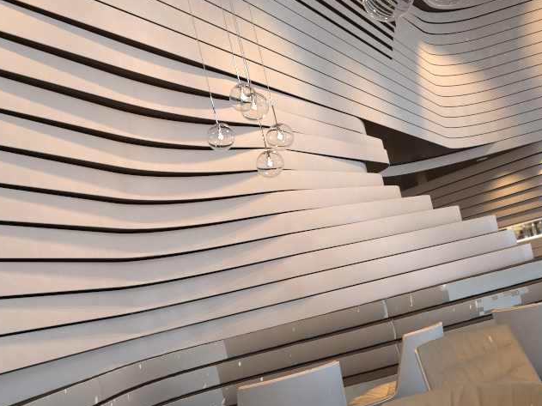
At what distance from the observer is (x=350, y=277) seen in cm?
647

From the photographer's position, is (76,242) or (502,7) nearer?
(76,242)

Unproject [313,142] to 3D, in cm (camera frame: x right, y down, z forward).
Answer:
(40, -55, 716)

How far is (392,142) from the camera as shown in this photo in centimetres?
1100

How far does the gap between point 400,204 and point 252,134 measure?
194 cm

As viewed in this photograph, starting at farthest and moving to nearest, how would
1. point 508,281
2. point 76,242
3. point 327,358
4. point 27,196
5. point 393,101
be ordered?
point 393,101, point 508,281, point 327,358, point 76,242, point 27,196

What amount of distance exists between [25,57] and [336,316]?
3.32 m

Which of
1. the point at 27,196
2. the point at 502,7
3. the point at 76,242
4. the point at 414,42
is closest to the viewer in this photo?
the point at 27,196

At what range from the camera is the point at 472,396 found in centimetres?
208

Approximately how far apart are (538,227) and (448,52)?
3.75 metres

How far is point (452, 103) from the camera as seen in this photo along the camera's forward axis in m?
13.3

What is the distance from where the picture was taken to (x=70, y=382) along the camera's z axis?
14.6 feet

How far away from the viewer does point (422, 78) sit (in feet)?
40.0

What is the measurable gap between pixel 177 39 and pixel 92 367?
2.30m

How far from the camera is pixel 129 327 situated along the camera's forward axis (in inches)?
210

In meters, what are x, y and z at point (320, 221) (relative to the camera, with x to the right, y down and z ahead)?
(0.43, 0.16, 6.55)

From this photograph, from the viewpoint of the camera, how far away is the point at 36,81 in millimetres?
4117

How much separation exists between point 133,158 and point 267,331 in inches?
74.9

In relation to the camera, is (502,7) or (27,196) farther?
(502,7)

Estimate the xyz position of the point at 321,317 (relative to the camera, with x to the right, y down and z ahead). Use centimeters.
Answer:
(42, 94, 622)

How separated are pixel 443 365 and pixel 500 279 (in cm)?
352

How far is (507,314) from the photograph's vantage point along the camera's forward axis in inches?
172
